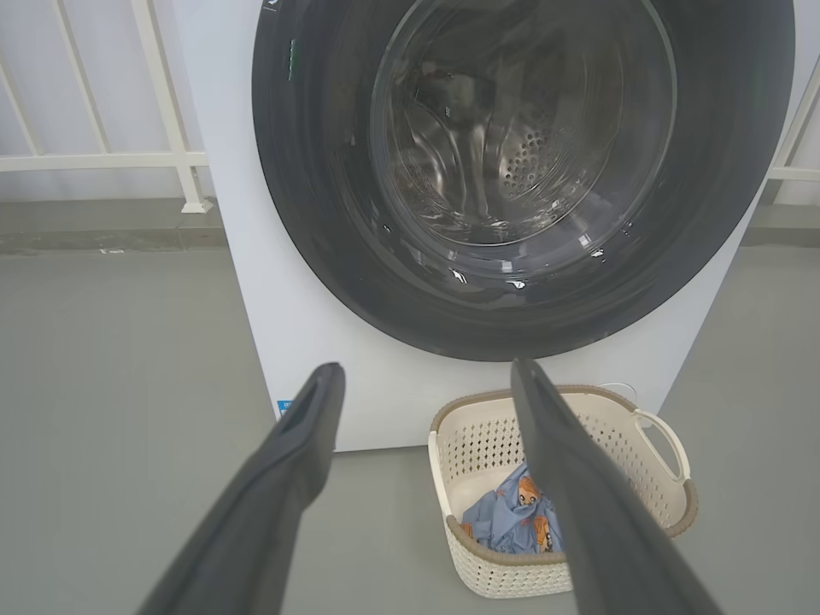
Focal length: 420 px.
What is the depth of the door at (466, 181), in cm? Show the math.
True span ≈ 46.7 cm
Opposite edges: (266, 181), (762, 181)
Span in pixels = 762 − 266 = 496 px
Distance = focal length × true span ÷ span in pixels = 420 × 46.7 ÷ 496 = 39.5 cm
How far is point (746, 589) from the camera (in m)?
0.48
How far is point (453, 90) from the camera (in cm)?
41.2
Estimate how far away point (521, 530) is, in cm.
47.7
